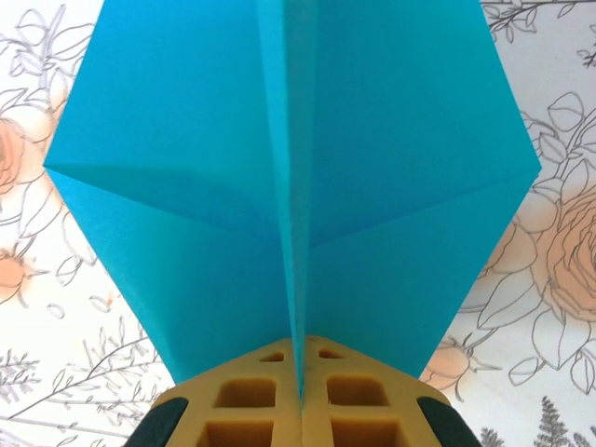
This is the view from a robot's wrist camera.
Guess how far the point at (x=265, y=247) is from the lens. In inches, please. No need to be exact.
3
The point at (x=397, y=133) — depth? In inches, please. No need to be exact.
3
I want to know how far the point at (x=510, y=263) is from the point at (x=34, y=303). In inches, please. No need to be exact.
6
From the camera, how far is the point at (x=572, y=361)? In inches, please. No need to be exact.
4
